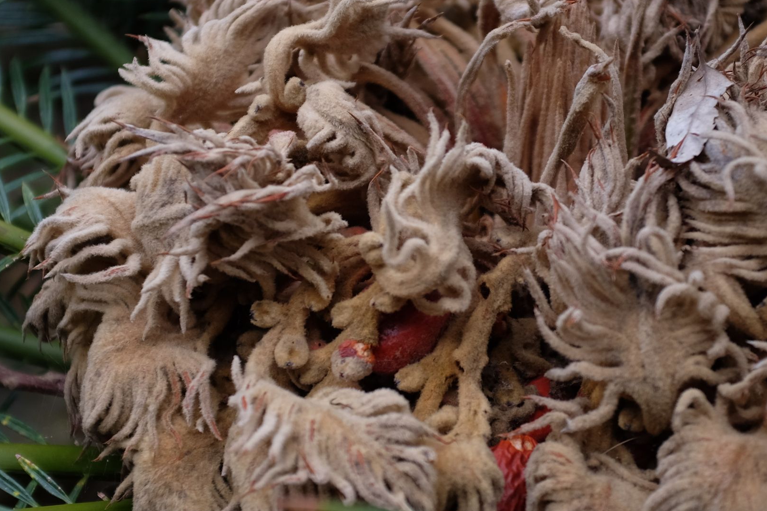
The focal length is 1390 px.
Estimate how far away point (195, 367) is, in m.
0.500
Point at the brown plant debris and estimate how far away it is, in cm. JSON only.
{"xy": [559, 229], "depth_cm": 46.4}
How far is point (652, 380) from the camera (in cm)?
46.0
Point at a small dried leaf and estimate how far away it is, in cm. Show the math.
Pixel: (693, 111)
Edges: (673, 161), (711, 64)
Span in the image = √((711 - 673)² + (161 - 64)²) = 104 px
Physical span ≈ 3.7 cm
Depth = focal length · physical span / span in the image = 1390 · 3.7 / 104 = 49.5 cm
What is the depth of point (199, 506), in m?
0.492
